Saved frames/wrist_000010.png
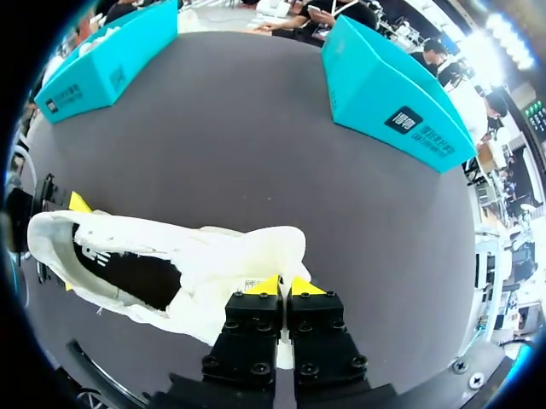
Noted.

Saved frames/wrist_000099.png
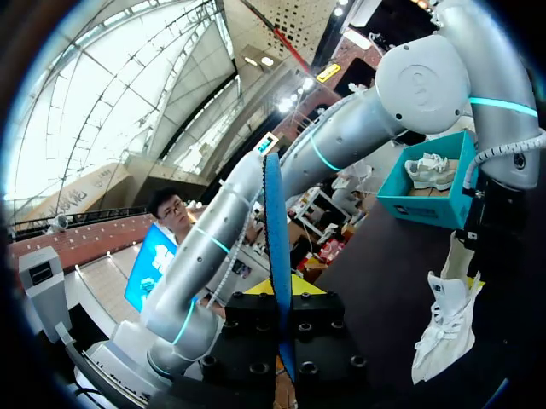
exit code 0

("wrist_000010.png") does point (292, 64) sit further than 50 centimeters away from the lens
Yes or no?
no

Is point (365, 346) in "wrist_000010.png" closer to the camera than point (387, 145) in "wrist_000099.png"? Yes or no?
yes

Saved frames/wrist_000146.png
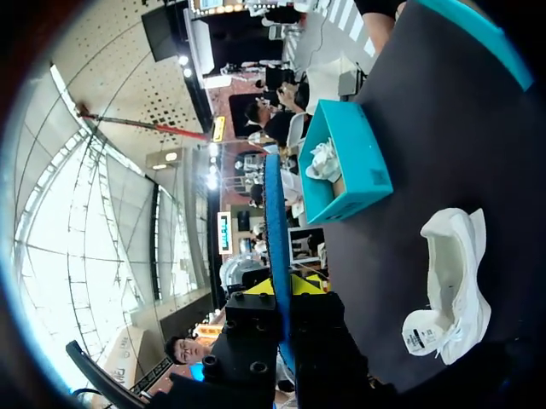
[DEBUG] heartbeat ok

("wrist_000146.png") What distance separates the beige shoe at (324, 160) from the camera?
57.7 centimeters

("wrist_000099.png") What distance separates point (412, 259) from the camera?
46.3 centimeters

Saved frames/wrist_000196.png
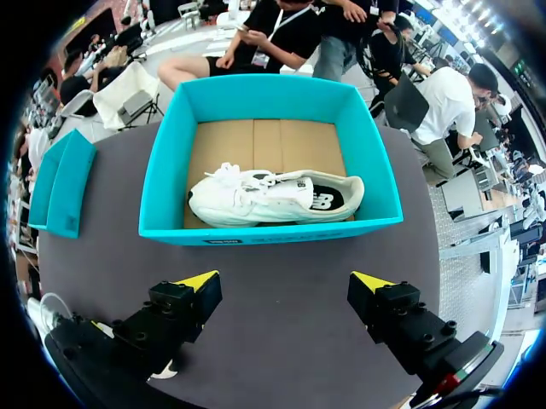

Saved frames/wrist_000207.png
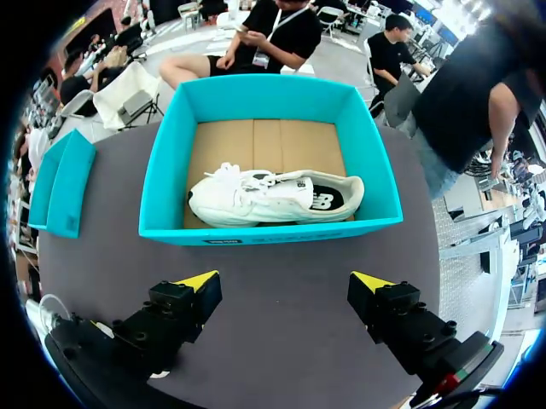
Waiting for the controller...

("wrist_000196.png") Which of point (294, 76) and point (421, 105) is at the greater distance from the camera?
point (421, 105)

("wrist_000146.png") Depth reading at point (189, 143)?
577.1 centimeters

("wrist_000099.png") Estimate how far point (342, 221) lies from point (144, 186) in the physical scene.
550.5 centimeters

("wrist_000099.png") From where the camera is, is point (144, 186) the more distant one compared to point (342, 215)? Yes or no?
yes

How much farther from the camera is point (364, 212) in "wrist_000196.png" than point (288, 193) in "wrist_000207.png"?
7.9 centimeters

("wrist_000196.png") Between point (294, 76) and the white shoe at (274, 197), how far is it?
25.1 centimeters

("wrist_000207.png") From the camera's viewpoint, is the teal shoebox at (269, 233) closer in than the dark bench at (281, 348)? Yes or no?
yes

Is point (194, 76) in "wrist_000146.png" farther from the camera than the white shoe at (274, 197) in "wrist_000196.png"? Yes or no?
yes

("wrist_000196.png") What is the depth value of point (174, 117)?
24.6 centimeters

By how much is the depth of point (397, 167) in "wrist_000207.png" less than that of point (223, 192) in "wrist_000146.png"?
650.1 centimeters

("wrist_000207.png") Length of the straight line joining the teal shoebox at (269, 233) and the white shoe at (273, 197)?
6.3 centimeters

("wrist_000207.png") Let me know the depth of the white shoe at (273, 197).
24.5 centimeters

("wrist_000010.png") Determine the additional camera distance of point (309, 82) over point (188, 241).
13.9 centimeters

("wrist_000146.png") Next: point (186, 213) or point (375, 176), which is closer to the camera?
point (375, 176)

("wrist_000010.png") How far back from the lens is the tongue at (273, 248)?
13.4 centimeters

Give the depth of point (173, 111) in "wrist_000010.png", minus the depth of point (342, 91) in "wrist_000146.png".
-98.8 centimeters

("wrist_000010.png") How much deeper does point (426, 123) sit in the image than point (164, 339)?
7.9 centimeters

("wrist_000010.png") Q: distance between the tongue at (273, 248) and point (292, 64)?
37.1 centimeters

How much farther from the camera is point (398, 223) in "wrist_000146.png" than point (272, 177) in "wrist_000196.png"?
11.9 centimeters

